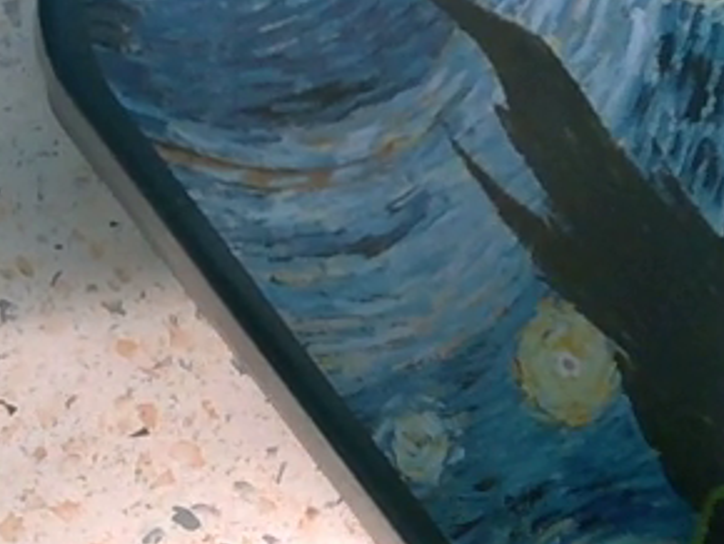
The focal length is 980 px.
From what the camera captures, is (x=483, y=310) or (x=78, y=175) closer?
(x=483, y=310)

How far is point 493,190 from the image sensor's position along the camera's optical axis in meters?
0.094

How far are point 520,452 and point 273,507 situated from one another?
0.077m

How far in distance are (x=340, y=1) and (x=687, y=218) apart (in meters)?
0.040

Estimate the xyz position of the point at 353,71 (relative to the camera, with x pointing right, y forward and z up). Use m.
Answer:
(-0.001, 0.090, 0.019)

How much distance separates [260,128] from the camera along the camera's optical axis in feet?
0.287

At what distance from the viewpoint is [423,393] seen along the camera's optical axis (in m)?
0.094

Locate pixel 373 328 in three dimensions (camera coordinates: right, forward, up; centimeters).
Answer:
(0.1, 9.2, -0.5)

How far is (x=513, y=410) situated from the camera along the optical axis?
0.096 meters

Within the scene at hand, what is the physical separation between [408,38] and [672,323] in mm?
37

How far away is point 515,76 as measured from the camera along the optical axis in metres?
0.094

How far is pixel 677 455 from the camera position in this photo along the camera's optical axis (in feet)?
0.332

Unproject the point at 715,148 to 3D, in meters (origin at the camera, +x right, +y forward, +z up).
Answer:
(0.034, 0.101, 0.012)

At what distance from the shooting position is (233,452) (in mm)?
162

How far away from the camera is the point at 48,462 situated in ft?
0.497

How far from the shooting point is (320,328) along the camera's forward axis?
0.091 meters

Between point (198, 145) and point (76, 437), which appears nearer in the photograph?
point (198, 145)

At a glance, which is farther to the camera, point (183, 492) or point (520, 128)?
point (183, 492)

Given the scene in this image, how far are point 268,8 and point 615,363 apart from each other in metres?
0.047

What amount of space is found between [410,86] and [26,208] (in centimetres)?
8.0
